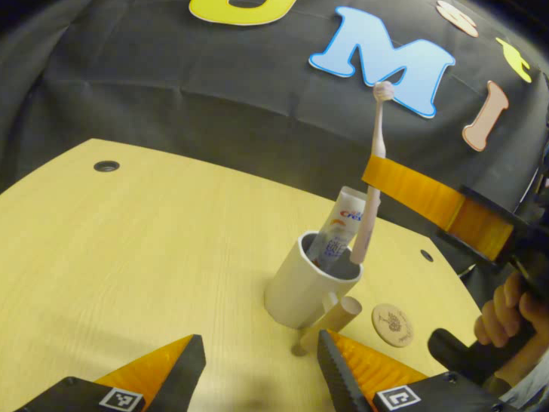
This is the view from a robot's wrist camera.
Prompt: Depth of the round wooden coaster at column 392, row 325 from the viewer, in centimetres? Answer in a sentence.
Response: It's 32.4 cm away.

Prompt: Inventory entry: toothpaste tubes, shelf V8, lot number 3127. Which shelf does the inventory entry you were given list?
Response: Shelf V8

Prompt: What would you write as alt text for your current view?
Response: A hand-held gripper with a toothbrush at a white mug on a wooden table.

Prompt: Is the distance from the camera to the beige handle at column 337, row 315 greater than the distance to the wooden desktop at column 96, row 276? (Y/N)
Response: N

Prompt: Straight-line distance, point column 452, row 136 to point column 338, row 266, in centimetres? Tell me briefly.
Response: Around 70.6 cm.

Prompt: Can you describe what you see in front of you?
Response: I see a light wooden tabletop with a white mug holding a toothpaste tube, and a round wooden coaster nearby. On the right, a hand works a gripper with orange fingers that is at a slim, pale toothbrush over the mug. Behind the table hangs a dark sheet decorated with colourful letters.

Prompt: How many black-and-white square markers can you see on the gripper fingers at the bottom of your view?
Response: There are two square markers.

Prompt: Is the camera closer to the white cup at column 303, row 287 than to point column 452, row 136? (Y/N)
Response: Y

